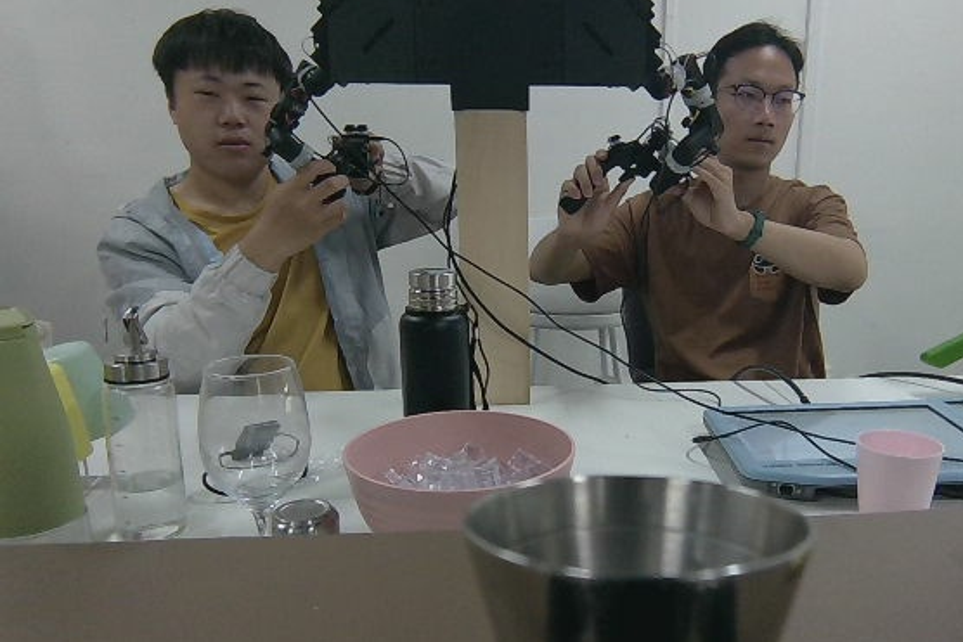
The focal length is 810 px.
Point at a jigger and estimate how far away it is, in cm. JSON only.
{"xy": [636, 594], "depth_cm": 18.4}
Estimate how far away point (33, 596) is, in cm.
43.9
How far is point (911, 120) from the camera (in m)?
2.486
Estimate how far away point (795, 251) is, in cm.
135.0
